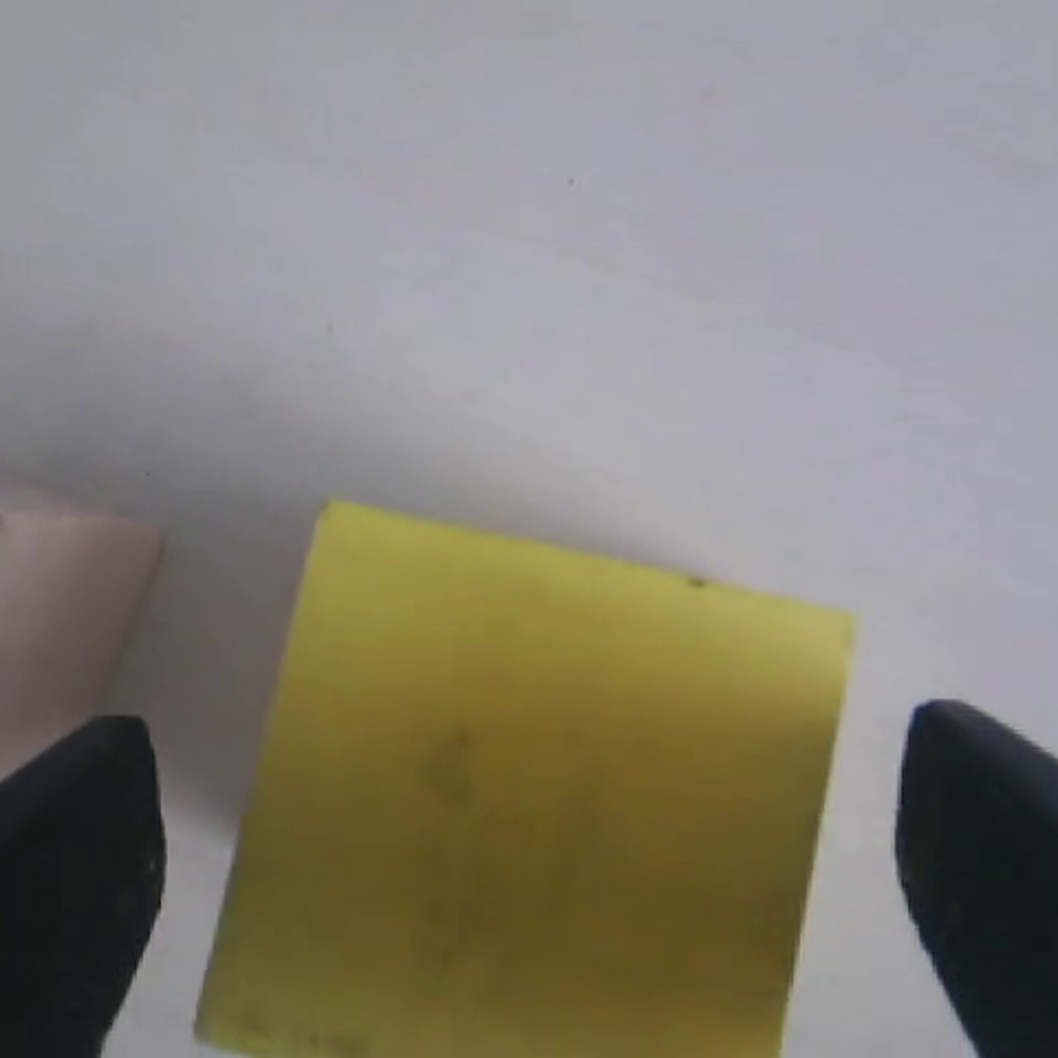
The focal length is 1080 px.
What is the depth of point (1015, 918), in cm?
8.5
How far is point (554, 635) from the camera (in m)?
0.12
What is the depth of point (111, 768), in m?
0.10
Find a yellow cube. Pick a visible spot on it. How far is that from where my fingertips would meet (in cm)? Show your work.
Where the fingertips would meet: pixel (530, 792), depth ≈ 12.0 cm
Yellow cube: pixel (532, 825), depth ≈ 11.3 cm
Ahead = object depth - fingertip depth = 11.3 - 12.0 = -0.7 cm
Right of the fingertips ≈ 0.0 cm
Down from the fingertips ≈ 0.1 cm
Distance = sqrt(ahead^2 + right^2 + down^2) = sqrt((-0.7)^2 + 0.0^2 + 0.1^2) = 0.7 cm
